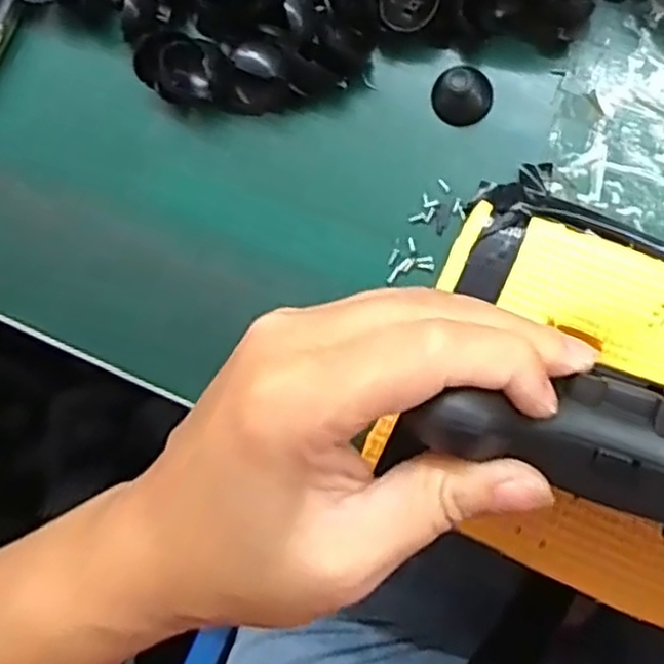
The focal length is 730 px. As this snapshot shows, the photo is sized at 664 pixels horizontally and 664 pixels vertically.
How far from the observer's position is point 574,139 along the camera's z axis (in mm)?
292

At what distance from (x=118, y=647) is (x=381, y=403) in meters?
0.100

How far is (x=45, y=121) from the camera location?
1.238ft

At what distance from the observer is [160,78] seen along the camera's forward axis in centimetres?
31.8

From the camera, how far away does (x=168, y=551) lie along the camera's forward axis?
208 mm

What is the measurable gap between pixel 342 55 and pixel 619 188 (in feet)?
0.441

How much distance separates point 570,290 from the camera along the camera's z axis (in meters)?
0.276

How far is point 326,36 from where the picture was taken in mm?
304

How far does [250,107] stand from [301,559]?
19.9 centimetres

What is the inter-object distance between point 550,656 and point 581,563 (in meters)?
0.176

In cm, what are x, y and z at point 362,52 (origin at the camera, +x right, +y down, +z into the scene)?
(1.2, -12.5, 31.3)

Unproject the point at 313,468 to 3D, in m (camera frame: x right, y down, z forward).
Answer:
(-0.002, 0.030, 0.194)

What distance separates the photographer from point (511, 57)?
0.302 m

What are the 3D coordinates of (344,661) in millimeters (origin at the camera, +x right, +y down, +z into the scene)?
(14, 170, 456)

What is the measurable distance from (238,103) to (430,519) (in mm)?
203

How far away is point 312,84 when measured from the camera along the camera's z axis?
0.316m

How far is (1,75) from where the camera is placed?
36.3 centimetres
